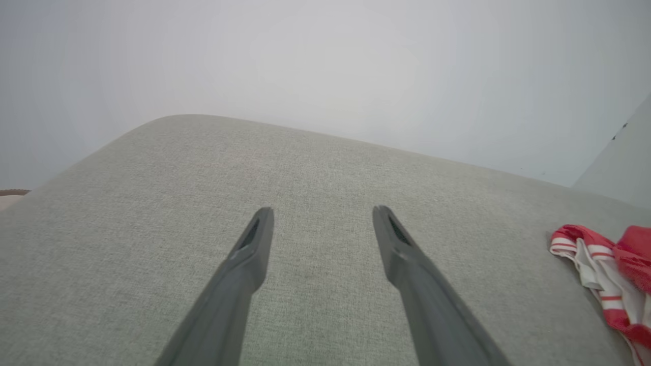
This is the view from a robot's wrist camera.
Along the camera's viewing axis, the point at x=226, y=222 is 23.8 cm out.
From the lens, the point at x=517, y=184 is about 39.6 cm away.
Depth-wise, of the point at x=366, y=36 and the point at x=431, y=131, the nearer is the point at x=366, y=36.
